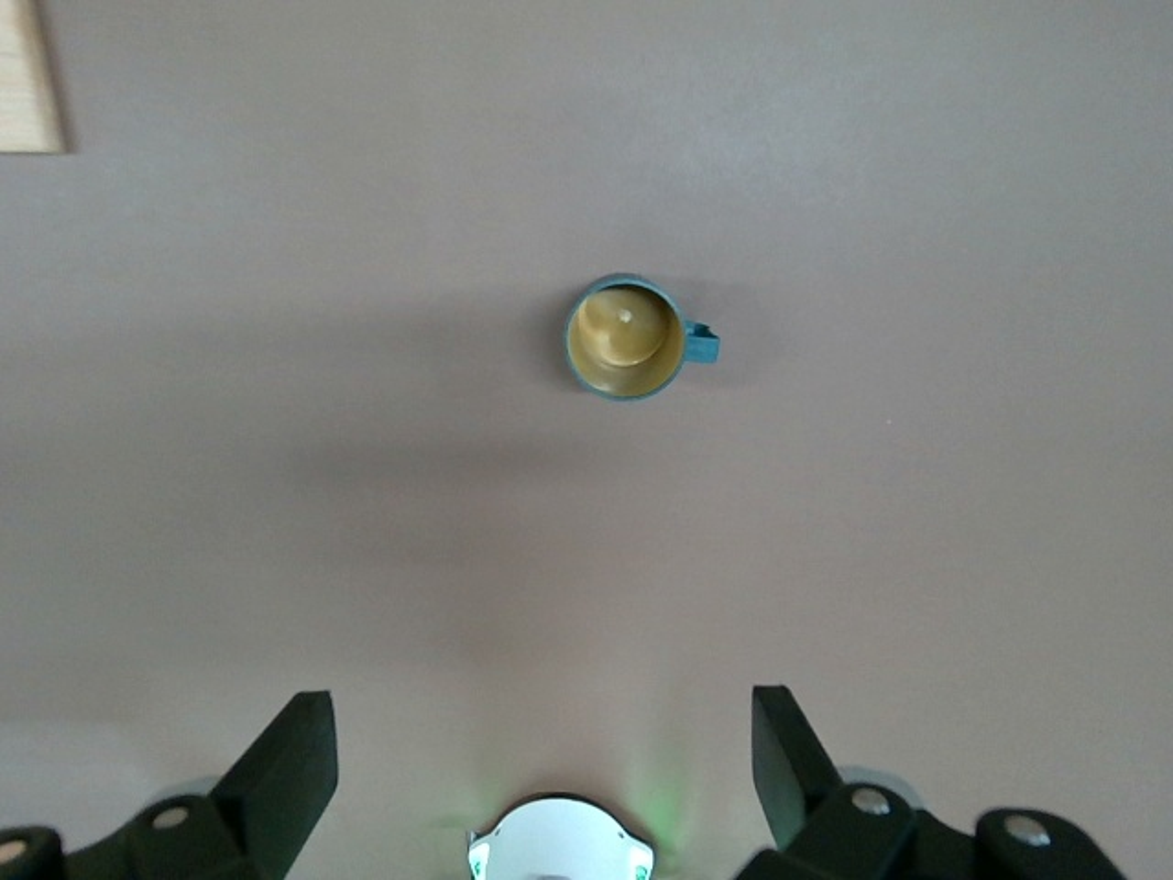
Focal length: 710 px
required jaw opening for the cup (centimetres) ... 9.9
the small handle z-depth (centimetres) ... 51.4
